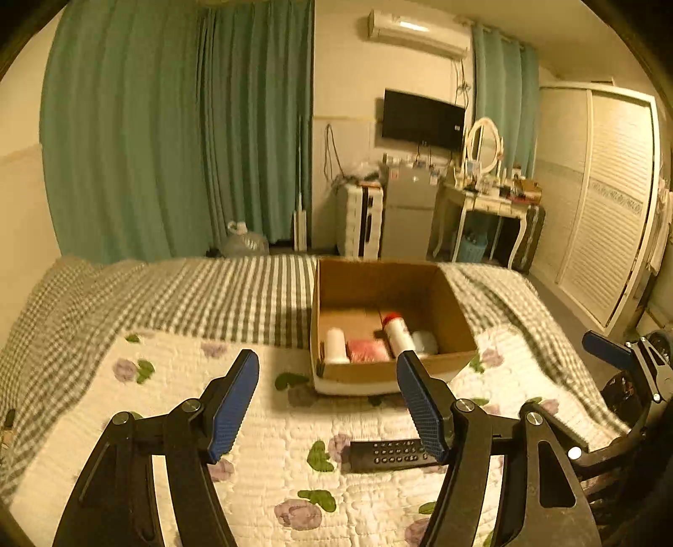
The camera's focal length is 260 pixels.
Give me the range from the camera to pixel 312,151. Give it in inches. 74.2
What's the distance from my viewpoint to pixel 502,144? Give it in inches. 65.4
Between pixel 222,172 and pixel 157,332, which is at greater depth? pixel 222,172
